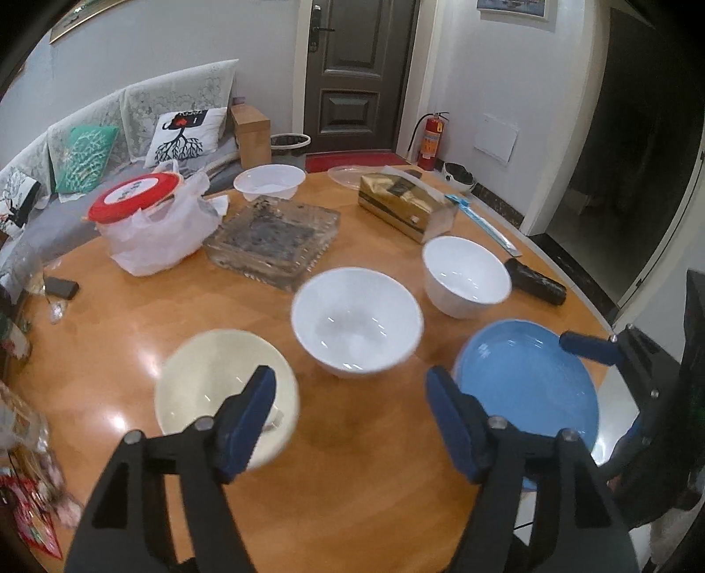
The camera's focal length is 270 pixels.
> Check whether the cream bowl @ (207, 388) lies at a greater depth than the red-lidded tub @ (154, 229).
no
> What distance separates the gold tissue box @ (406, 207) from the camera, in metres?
0.409m
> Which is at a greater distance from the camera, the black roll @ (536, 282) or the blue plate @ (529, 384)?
the black roll
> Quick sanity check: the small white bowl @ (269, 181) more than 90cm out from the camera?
no
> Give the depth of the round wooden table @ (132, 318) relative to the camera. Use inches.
10.9in
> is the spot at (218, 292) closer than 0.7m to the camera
yes
